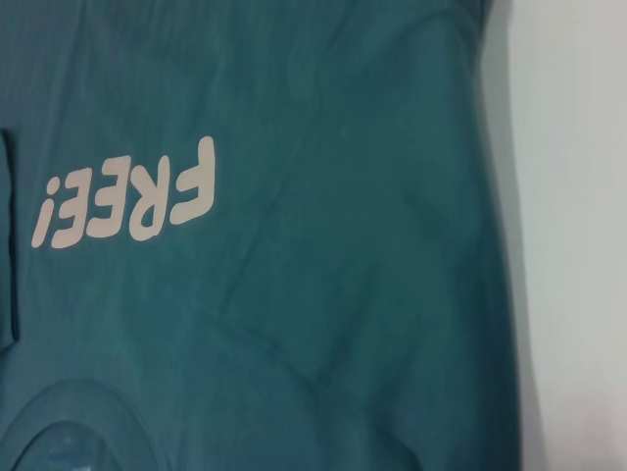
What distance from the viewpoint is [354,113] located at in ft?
0.911

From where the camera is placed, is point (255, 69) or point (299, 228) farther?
point (255, 69)

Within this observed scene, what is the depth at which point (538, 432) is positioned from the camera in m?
0.201

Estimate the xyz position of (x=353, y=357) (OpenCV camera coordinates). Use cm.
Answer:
(1.4, 4.9, 24.3)

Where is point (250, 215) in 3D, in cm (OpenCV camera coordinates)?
(-3.5, -1.2, 30.2)

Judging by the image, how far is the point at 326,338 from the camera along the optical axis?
0.254 meters

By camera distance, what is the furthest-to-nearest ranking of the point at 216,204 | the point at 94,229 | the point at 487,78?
the point at 94,229 → the point at 216,204 → the point at 487,78

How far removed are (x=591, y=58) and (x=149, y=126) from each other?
0.259m

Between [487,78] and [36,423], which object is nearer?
[487,78]

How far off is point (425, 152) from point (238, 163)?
0.369ft

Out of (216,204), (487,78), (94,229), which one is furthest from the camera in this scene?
(94,229)

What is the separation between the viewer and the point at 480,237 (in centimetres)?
22.6

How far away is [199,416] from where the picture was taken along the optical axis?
0.936 ft

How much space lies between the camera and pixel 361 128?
0.894 feet

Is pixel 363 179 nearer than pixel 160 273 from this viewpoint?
Yes

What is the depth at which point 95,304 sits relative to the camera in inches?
14.18

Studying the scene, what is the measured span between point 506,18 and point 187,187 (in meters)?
0.187

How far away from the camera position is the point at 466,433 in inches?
8.24

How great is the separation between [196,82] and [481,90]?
7.21 inches

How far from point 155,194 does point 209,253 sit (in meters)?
0.067

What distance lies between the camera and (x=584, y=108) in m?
0.220

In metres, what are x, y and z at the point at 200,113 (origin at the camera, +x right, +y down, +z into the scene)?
(-0.069, -0.073, 0.349)

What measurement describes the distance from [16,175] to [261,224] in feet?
0.886
